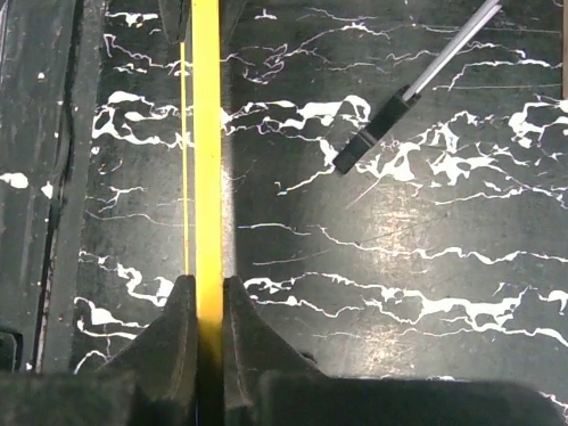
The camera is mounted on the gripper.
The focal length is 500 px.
(1) Tell me the distance from the viewpoint to the spot at (x=115, y=235). (Unit: centimetres) Answer in JSON.
Solution: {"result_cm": 38.5}
(2) Given the spot at (x=77, y=346) and the spot at (x=64, y=385), return the one farther from the camera. Answer in JSON.
Solution: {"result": "spot at (x=77, y=346)"}
(3) Less than 72 centimetres between the lens and the spot at (x=309, y=310)? Answer in JSON.
Solution: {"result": true}
(4) What's the depth of the spot at (x=278, y=33) in this frame in centimetres? Answer in JSON.
Solution: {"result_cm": 37.5}
(5) For this image, determine the depth of the spot at (x=544, y=237). (Unit: centimetres) Answer in JSON.
Solution: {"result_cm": 35.5}
(6) What distance is the spot at (x=343, y=296) from the camera at in centimetres? Answer in JSON.
Solution: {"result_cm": 36.7}
(7) How far are the spot at (x=115, y=235) and the spot at (x=64, y=385) from each other in centimetres? Answer in JSON.
Solution: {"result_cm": 37.3}
